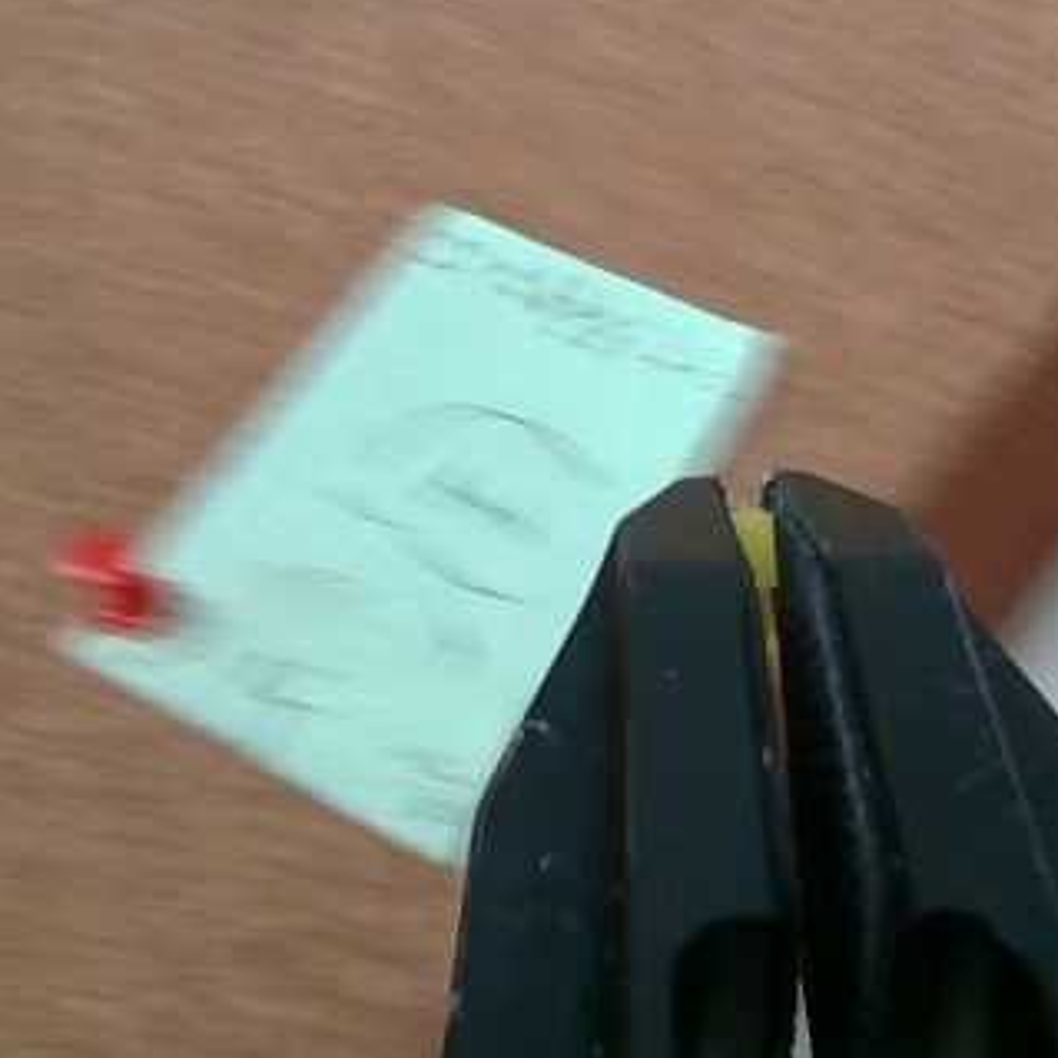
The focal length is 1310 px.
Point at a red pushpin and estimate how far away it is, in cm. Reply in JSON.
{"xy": [124, 601], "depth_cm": 14.2}
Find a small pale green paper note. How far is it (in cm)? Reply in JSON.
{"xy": [383, 558], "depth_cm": 14.9}
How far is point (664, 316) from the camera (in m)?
0.170
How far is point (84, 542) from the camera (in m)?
0.150
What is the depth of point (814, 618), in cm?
7.7
